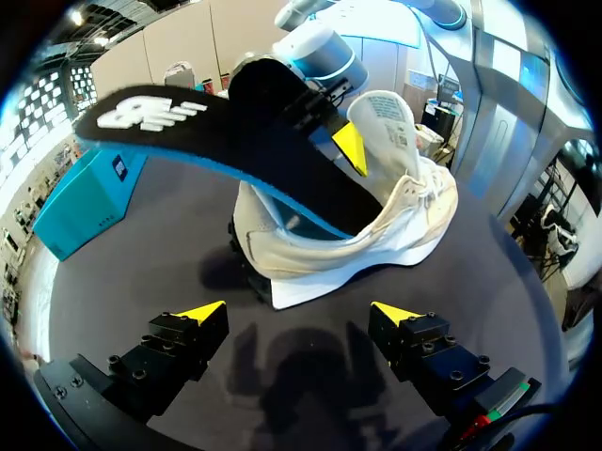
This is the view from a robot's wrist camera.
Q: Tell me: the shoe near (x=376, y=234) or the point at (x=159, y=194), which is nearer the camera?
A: the shoe near (x=376, y=234)
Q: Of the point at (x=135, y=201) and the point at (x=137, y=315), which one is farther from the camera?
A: the point at (x=135, y=201)
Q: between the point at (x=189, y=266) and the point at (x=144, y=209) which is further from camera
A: the point at (x=144, y=209)
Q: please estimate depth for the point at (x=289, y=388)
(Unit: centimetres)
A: 13.0 cm
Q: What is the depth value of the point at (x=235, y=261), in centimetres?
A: 21.8 cm
